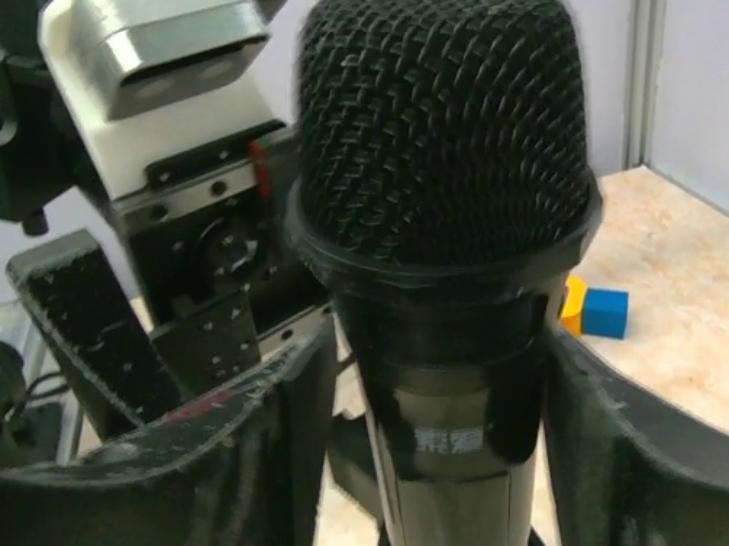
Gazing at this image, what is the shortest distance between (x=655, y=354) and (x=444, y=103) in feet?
1.70

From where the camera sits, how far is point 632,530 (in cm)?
7.3

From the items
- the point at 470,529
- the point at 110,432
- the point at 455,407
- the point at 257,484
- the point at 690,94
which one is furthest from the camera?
the point at 690,94

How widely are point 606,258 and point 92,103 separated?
0.58 meters

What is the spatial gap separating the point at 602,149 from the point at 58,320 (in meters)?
0.82

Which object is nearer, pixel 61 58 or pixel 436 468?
pixel 436 468

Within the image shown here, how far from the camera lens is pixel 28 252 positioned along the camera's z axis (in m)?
0.18

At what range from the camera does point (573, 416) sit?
4.15 inches

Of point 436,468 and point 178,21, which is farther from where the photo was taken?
point 178,21

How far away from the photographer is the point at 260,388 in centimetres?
10.4

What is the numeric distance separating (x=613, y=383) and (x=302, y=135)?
0.06 meters

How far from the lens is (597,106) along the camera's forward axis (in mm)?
815

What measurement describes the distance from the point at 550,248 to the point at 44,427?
57.3 centimetres

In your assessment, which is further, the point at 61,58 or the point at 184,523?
the point at 61,58

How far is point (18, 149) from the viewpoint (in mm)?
274

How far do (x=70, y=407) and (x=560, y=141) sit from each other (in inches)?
23.29

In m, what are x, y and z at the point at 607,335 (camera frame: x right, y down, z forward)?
(0.223, 0.057, 0.551)

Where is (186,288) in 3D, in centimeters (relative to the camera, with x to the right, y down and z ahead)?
(-6.0, 0.5, 22.6)

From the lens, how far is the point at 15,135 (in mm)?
271

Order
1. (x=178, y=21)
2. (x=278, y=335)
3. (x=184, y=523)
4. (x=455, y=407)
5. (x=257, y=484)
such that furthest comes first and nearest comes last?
1. (x=278, y=335)
2. (x=178, y=21)
3. (x=455, y=407)
4. (x=257, y=484)
5. (x=184, y=523)

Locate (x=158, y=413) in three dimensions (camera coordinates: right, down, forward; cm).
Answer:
(-5.9, 4.1, 19.3)

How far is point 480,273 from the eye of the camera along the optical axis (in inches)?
3.48

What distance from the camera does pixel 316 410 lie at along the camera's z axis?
128 millimetres
